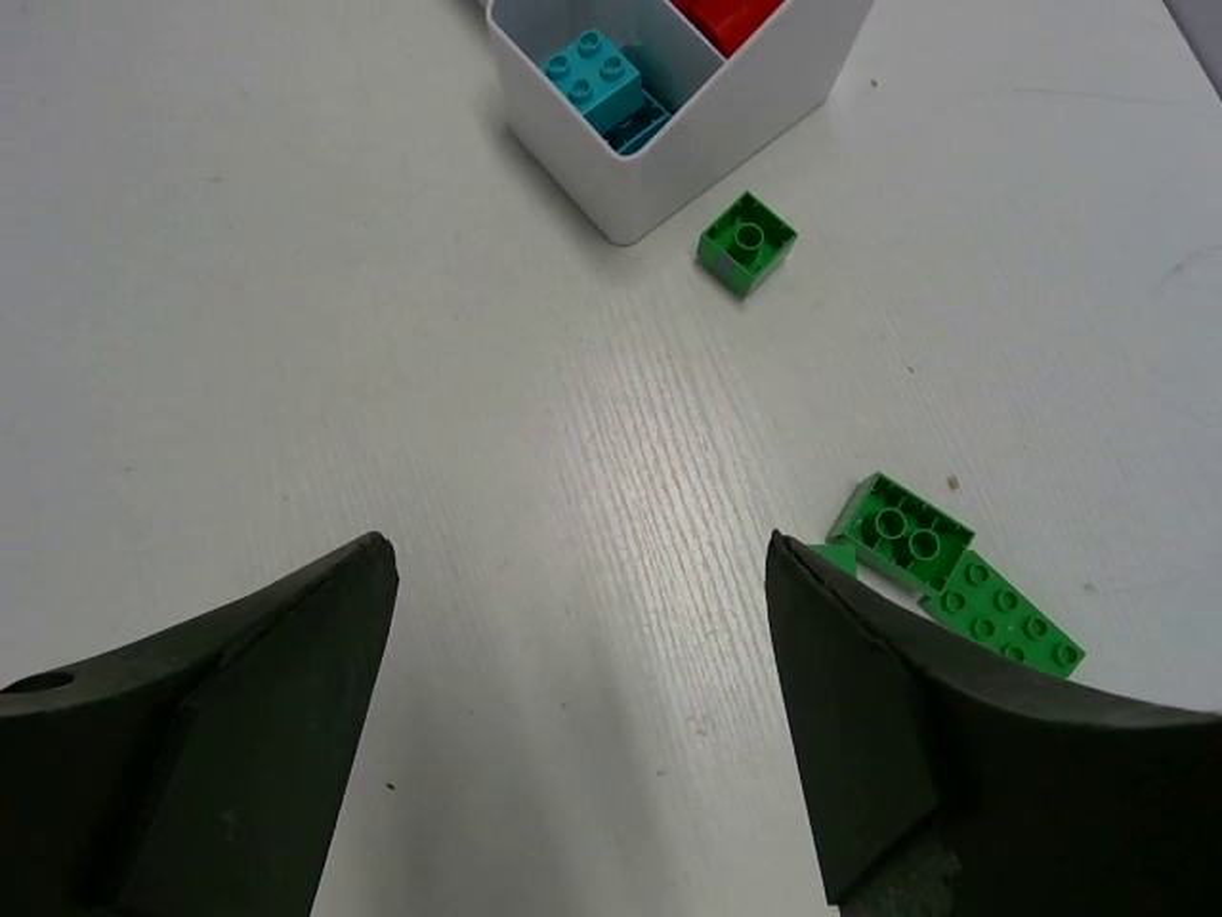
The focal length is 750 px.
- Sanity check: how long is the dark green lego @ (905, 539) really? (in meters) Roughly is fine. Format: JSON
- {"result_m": 0.05}
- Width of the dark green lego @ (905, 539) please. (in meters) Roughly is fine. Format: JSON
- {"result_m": 0.03}
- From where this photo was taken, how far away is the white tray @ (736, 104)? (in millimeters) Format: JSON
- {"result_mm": 304}
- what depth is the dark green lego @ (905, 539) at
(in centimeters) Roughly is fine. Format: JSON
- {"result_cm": 31}
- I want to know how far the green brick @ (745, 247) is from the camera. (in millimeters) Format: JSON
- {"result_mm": 334}
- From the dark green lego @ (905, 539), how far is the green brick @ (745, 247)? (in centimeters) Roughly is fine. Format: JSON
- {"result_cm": 14}
